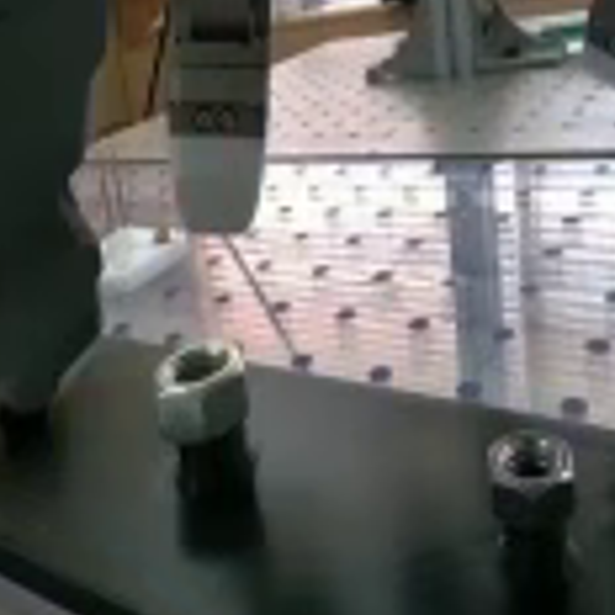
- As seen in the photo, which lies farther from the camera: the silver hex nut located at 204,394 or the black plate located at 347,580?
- the silver hex nut
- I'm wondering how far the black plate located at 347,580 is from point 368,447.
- around 32 mm
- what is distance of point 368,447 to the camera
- around 156 mm
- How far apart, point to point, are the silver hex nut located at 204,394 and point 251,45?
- around 53 mm
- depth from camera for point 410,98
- around 475 mm
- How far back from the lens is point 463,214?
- around 276 mm
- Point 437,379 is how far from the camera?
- around 185 mm
